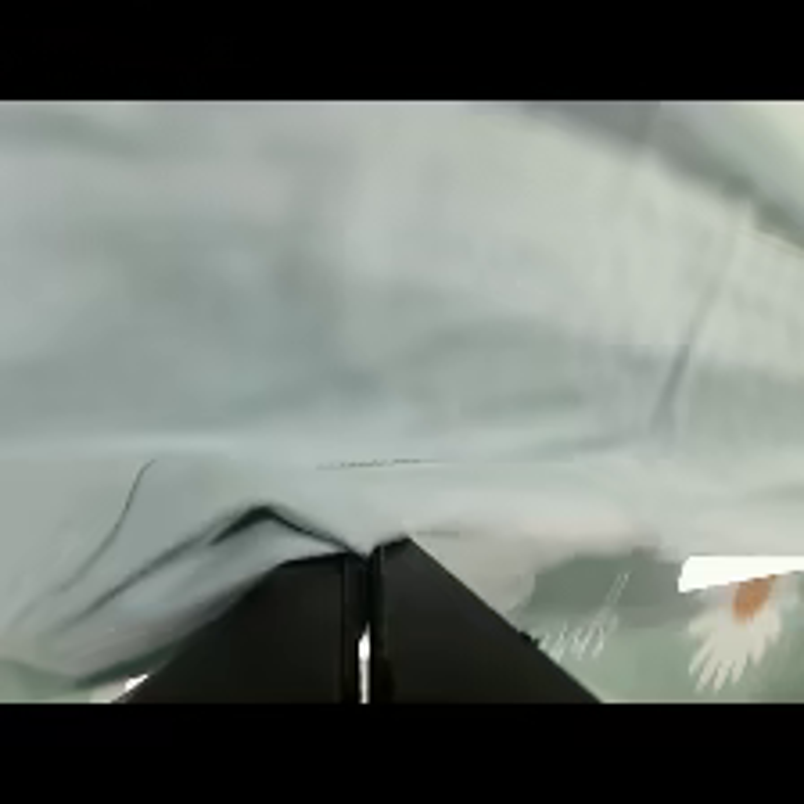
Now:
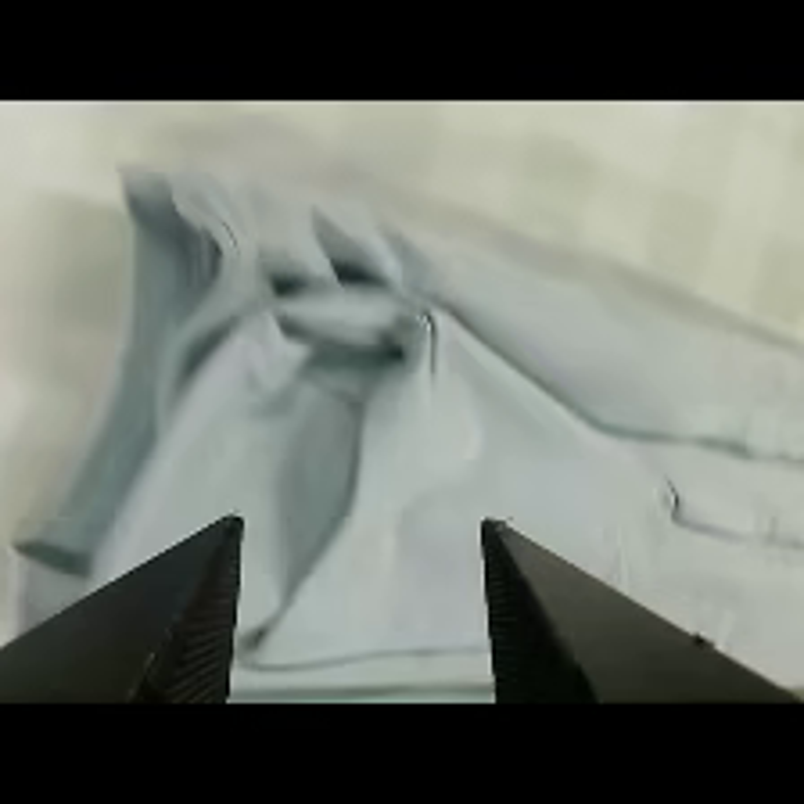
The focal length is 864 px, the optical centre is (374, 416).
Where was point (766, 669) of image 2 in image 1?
[771, 305]
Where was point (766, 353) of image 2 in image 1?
out of view
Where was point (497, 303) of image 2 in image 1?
out of view
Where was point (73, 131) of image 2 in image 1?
out of view
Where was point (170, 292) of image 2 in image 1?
out of view
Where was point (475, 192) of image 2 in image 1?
out of view
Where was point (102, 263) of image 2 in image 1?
out of view
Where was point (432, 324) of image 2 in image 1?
out of view
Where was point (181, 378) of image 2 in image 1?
out of view
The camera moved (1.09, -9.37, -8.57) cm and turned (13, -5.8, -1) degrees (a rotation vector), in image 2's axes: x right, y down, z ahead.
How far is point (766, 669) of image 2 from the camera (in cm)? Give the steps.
In image 1: (771, 305)
Lens distortion: small
Corrected for the turn = (771, 305) rotated by (-13, 5.8, 1) degrees = (882, 510)
Shift in y = 510 - 669 = -159 px
Pixels from centre = 510 - 416 = 94 px
Depth = (focal length · move down - pixels from centre · move ahead) / shift = (864 · (-9.37) - 94 · (-8.57)) / (-159) = (-8095.68 - (-805.58)) / (-159) = -7290.1 / (-159) = 45.8 cm
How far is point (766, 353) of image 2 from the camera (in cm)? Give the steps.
In image 1: out of view, so can't triangulate
Estimated depth ≈ 41.9 cm
